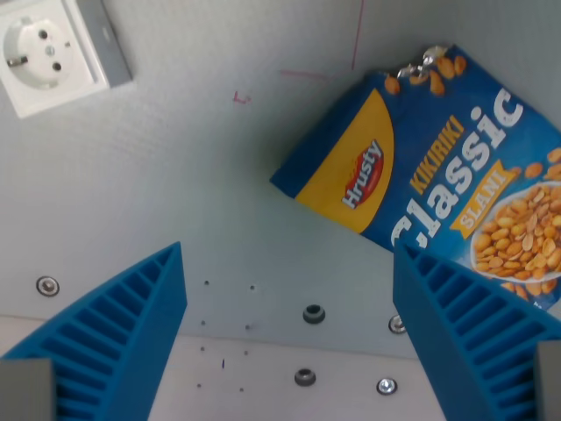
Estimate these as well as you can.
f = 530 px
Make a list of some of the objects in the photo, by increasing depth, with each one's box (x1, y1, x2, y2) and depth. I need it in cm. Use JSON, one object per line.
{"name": "white power socket", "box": [0, 0, 131, 118], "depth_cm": 32.1}
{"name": "blue peanut snack bag", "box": [272, 47, 561, 310], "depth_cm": 34.6}

